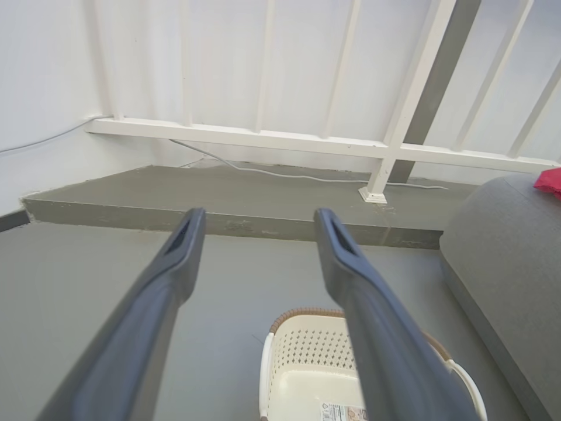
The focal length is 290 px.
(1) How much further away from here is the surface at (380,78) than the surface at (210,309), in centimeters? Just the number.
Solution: 35.5
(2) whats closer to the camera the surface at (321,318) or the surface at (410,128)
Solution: surface at (321,318)
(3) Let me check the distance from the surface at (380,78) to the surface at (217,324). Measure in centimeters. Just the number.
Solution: 90.6
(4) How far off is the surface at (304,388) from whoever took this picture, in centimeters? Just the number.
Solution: 51.9
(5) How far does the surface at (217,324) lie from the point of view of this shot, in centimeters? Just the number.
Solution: 58.9
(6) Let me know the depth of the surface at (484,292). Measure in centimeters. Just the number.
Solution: 59.4
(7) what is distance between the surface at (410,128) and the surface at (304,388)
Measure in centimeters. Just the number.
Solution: 88.7
